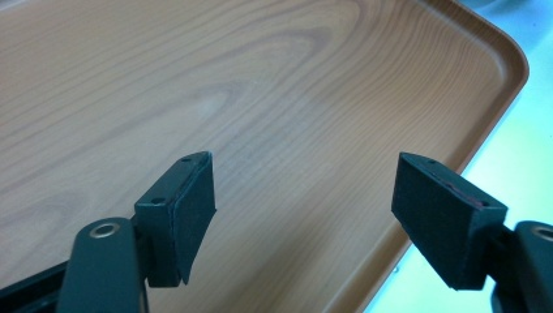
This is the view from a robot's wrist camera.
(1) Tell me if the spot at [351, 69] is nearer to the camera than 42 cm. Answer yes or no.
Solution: yes
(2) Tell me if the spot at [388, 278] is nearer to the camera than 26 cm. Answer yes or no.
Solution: yes
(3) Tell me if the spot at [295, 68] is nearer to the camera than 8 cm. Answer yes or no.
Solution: no
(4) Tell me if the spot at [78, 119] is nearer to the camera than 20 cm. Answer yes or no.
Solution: yes
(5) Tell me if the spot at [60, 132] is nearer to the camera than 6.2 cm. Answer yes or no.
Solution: no
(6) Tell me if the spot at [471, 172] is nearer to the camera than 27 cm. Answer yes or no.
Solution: yes
